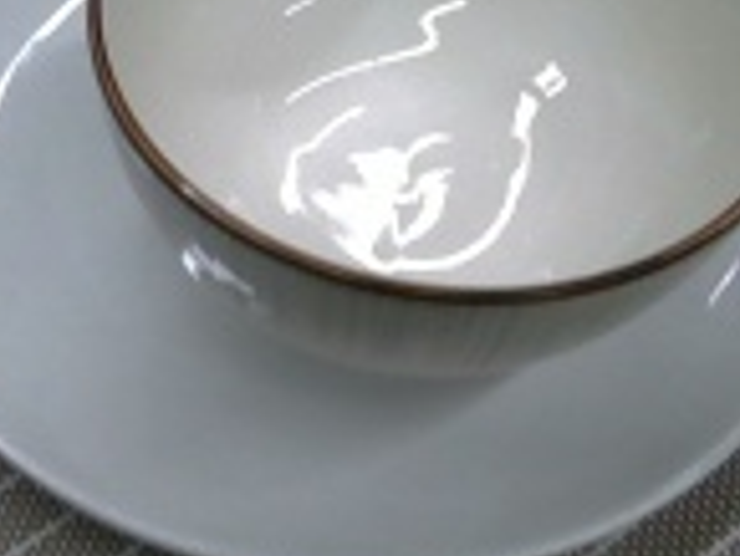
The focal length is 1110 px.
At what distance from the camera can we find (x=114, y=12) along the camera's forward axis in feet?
0.601

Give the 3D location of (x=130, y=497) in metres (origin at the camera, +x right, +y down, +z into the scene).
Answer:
(-0.042, 0.039, 0.190)

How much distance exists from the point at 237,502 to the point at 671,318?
0.094 metres

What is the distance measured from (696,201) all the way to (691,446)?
4.8 centimetres

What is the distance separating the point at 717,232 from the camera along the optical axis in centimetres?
16.9

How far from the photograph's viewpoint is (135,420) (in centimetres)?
20.5

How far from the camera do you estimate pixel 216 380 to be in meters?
0.215

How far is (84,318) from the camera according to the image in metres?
0.218

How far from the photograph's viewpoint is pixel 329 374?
21.9cm

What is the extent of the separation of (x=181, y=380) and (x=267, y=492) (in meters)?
0.030

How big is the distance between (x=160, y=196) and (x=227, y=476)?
0.061 metres

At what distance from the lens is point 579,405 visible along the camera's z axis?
218 mm

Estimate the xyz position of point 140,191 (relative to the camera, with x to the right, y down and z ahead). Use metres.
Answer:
(-0.037, -0.014, 0.173)

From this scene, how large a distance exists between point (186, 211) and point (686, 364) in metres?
0.108

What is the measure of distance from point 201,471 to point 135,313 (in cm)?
3.9

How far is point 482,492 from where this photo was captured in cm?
20.3

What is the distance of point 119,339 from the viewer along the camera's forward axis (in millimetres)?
217

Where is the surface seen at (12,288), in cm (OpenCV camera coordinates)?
(-7.3, 0.2, 21.7)
